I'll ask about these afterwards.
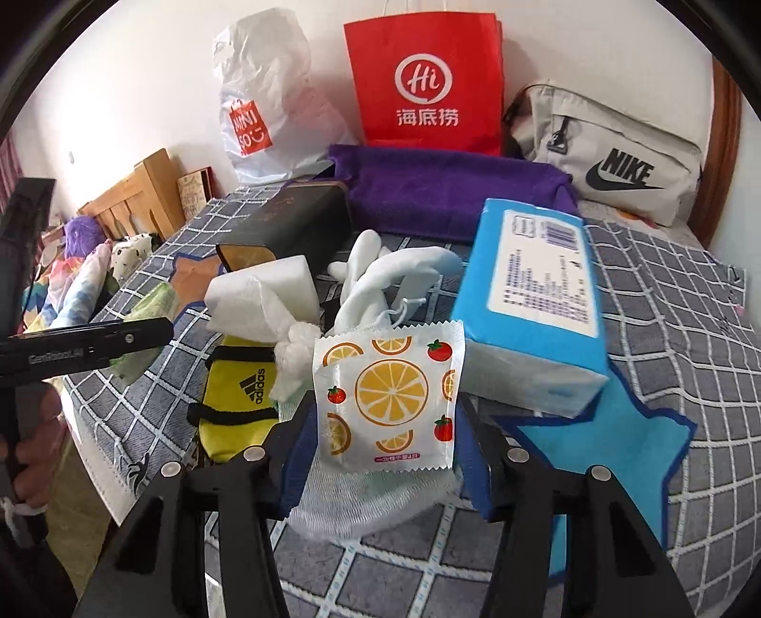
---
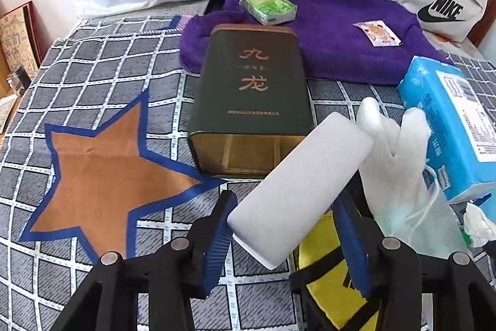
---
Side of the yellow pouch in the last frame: right.
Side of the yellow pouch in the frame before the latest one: left.
